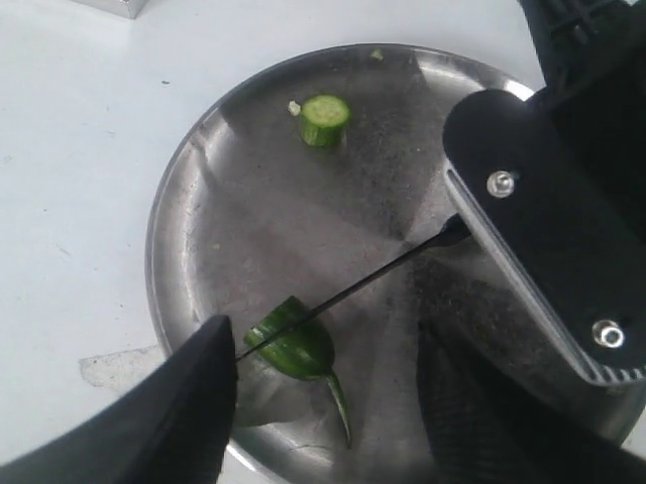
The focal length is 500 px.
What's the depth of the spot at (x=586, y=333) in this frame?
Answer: 111 mm
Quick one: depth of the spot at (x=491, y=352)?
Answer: 242 mm
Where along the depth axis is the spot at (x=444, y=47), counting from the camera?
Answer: 345 mm
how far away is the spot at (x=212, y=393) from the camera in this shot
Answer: 97 mm
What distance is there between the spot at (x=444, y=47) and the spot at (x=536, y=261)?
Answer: 265 mm
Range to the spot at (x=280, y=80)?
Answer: 298 mm
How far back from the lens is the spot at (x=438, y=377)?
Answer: 100 mm
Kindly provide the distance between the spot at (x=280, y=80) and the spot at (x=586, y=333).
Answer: 231 mm
